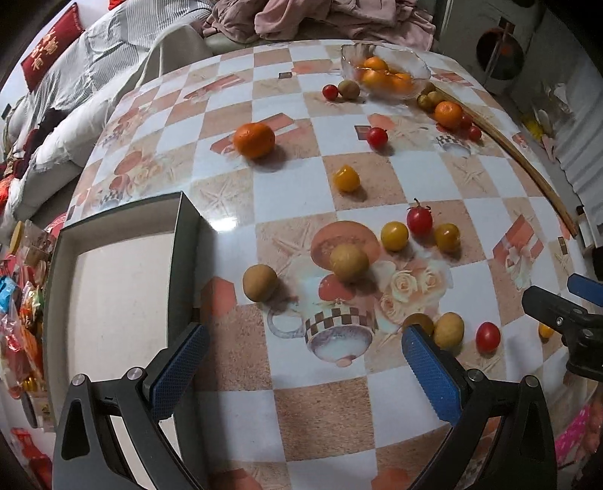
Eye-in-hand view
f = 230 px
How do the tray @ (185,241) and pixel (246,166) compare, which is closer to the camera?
Of the tray @ (185,241) and pixel (246,166), the camera is closer to the tray @ (185,241).
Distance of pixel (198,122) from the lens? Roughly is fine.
Pixel (198,122) lies at roughly 10 inches from the camera.
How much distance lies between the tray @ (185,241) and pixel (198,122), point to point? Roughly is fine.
Straight-line distance, the tray @ (185,241) to pixel (198,122): 7 inches.
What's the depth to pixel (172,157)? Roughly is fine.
Along the camera's viewing axis, pixel (172,157) is 9 inches out.
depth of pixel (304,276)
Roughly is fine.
The depth of pixel (304,276) is 7 inches.
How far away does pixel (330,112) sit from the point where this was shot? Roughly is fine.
The distance between the camera and pixel (330,112) comes out to 9 inches.
